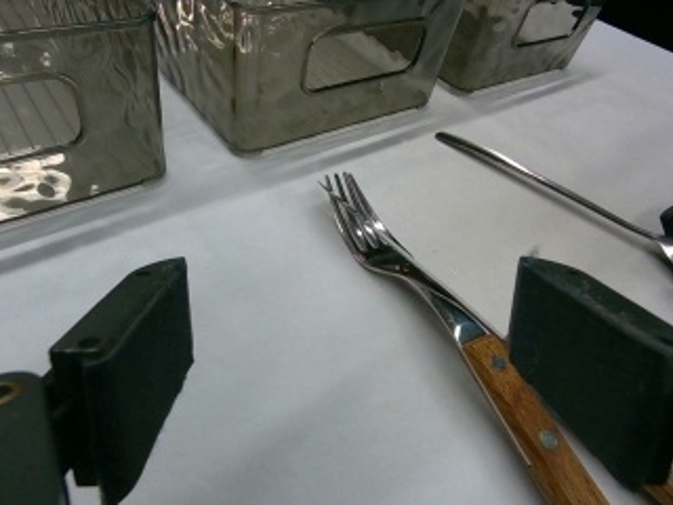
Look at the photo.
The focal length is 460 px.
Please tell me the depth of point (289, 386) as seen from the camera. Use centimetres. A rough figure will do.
Point (289, 386) is at a depth of 16 cm.
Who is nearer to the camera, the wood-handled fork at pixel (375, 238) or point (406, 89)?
Of the wood-handled fork at pixel (375, 238) and point (406, 89), the lower depth value goes to the wood-handled fork at pixel (375, 238).
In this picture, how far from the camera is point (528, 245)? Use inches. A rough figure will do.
From the viewpoint of this photo, point (528, 245) is 9 in away.
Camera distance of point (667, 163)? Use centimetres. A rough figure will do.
Looking through the camera, point (667, 163) is about 32 cm away.
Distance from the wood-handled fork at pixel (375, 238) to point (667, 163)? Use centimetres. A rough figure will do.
Point (667, 163) and the wood-handled fork at pixel (375, 238) are 24 cm apart.
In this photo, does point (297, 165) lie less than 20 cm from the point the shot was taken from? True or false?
False.
